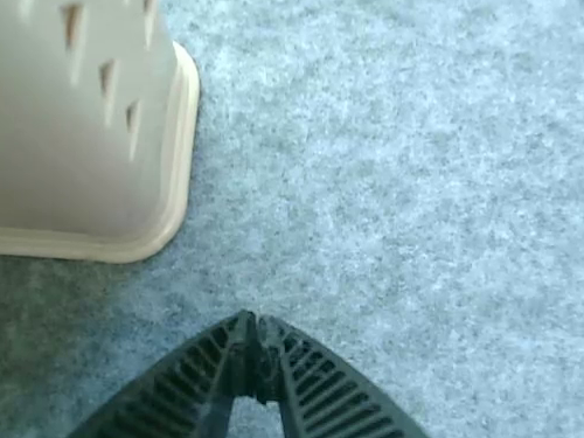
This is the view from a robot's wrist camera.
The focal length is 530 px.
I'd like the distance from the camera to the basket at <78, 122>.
0.088 meters

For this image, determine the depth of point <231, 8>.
0.180 meters

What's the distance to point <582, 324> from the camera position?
0.151 meters

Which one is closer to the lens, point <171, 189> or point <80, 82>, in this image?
point <80, 82>

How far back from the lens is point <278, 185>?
0.162 meters

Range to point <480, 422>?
0.144 meters

